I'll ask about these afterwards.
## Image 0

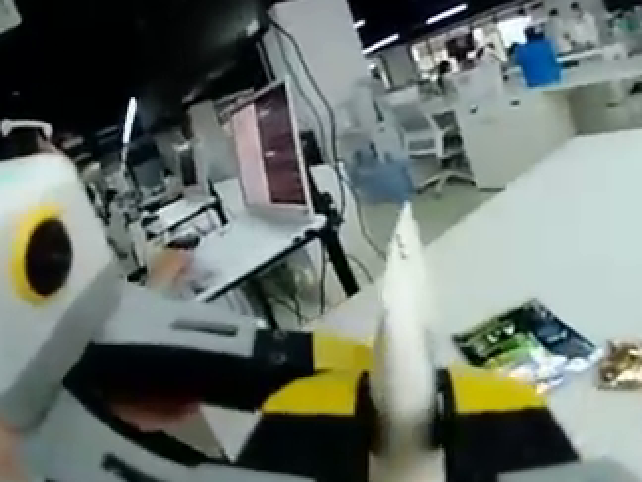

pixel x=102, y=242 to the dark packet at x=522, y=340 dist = 42 cm
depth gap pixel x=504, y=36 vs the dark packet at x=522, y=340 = 394 cm
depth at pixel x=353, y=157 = 421 cm
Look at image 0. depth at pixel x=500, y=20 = 438 cm
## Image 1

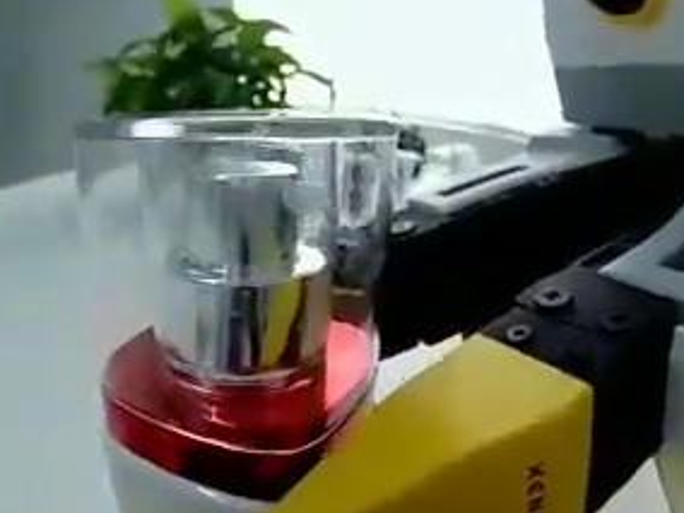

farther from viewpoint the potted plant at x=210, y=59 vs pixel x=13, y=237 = the potted plant at x=210, y=59
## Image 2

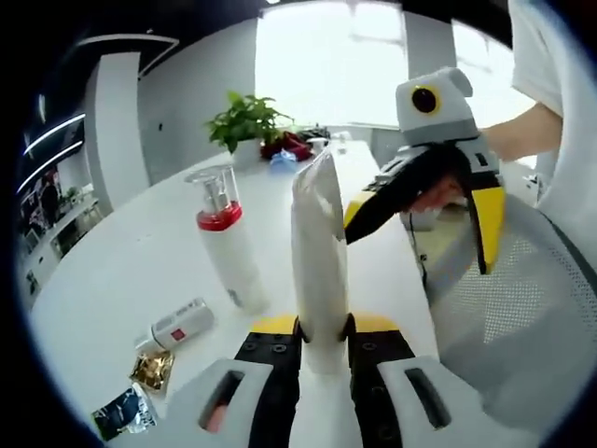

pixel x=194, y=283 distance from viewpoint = 25 cm
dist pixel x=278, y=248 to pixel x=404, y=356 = 29 cm
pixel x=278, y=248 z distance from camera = 33 cm
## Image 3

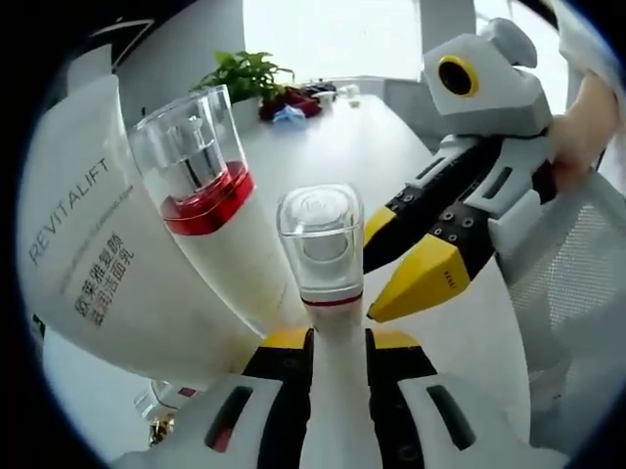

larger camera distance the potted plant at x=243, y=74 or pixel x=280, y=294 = the potted plant at x=243, y=74
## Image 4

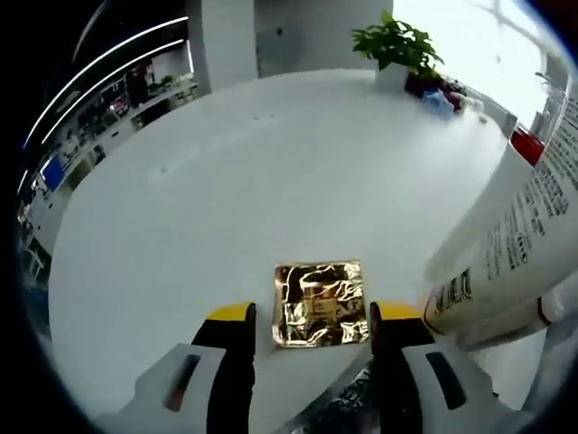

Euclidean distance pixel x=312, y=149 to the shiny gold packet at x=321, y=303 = 21 cm
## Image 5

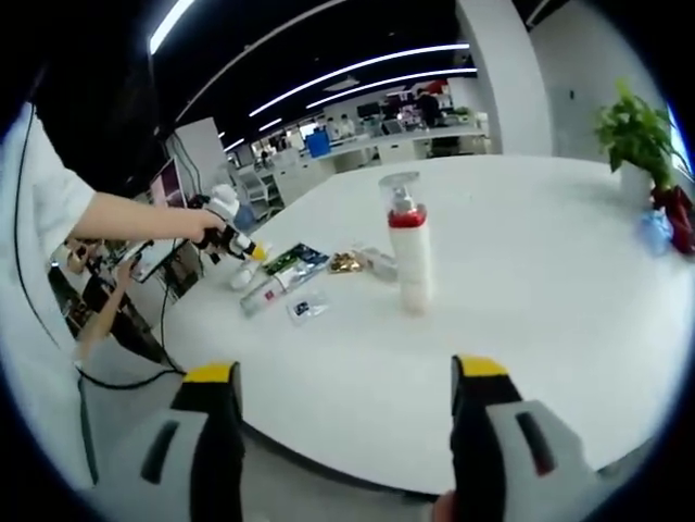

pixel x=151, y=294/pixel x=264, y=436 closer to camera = pixel x=264, y=436
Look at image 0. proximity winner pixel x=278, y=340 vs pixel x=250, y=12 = pixel x=278, y=340
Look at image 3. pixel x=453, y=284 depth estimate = 8 cm
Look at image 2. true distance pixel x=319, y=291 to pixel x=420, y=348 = 17 cm
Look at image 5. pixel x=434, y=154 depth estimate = 282 cm
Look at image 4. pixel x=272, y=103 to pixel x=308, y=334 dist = 50 cm
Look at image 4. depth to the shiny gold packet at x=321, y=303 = 12 cm
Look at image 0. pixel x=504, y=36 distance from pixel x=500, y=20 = 26 cm
